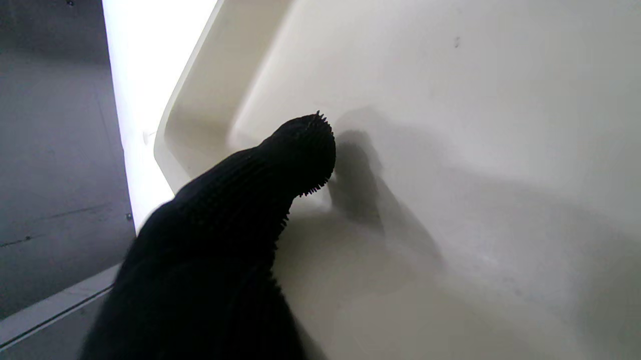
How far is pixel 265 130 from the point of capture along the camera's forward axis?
6.57 inches

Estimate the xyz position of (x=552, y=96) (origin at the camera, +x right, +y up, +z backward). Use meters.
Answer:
(0.068, 0.025, -0.077)

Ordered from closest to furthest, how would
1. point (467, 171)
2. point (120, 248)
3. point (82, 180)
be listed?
point (467, 171), point (82, 180), point (120, 248)

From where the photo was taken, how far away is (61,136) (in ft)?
6.860

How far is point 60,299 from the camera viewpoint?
73.23 inches

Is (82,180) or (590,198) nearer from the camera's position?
(590,198)

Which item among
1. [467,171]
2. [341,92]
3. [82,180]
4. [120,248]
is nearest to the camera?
[467,171]

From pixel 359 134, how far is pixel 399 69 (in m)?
0.029

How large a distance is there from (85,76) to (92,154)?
644mm

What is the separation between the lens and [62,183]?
2102mm

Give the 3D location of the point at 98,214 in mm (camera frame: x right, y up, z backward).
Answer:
(-1875, -271, -2374)

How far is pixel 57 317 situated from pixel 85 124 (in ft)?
4.910

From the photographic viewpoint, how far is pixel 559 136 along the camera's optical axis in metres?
0.076

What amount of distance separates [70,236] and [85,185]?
1.400 feet

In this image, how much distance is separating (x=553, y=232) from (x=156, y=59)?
2.445 feet

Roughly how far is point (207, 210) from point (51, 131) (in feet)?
9.153

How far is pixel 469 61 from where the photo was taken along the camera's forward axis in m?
0.090

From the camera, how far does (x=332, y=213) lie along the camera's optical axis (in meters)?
0.119

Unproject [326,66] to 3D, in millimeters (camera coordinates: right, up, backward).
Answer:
(6, 58, -135)

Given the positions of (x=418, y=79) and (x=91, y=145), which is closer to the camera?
(x=418, y=79)

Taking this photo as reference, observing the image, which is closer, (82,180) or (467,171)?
(467,171)

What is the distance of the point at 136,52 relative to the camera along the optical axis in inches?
25.89

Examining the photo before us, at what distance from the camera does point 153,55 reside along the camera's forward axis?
2.039ft
